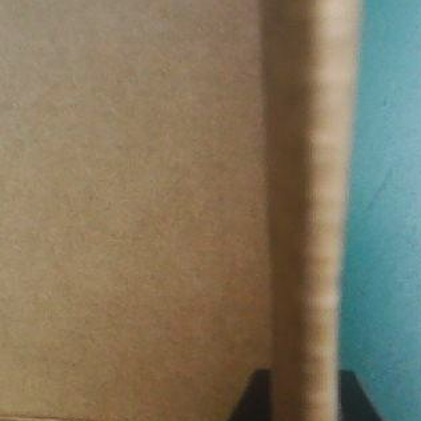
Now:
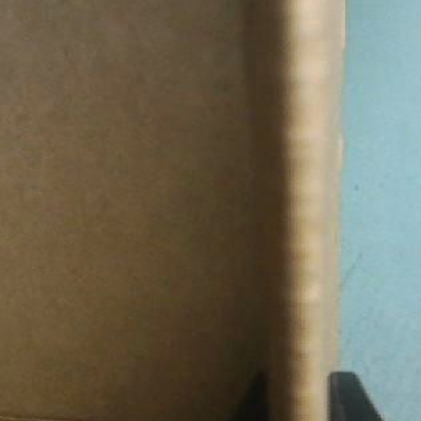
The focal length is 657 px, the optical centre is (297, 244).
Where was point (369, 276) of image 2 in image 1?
[401, 191]
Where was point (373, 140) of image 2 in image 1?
[402, 50]
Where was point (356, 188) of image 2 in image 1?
[385, 102]
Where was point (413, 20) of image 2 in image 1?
out of view
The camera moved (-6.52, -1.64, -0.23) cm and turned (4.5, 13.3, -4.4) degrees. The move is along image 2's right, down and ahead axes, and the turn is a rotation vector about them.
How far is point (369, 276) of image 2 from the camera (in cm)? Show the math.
In image 1: (401, 191)
Lens distortion: small
Corrected for the turn = (401, 191) rotated by (-4.5, -13.3, 4.4) degrees = (249, 245)
Disparity in x = 249 - 369 = -120 px
Pixels from centre = 249 - 297 = -48 px
Depth = (focal length * move right - pixels from centre * move ahead) / disparity = (657 * (-6.52) - (-48) * (-0.23)) / (-120) = (-4283.64 - 11.04) / (-120) = -4294.68 / (-120) = 35.8 cm
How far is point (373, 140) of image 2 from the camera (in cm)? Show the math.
In image 1: (402, 50)
Lens distortion: small
Corrected for the turn = (402, 50) rotated by (-4.5, -13.3, 4.4) degrees = (260, 110)
Disparity in x = 260 - 373 = -113 px
Pixels from centre = 260 - 297 = -37 px
Depth = (focal length * move right - pixels from centre * move ahead) / disparity = (657 * (-6.52) - (-37) * (-0.23)) / (-113) = (-4283.64 - 8.51) / (-113) = -4292.15 / (-113) = 38.0 cm
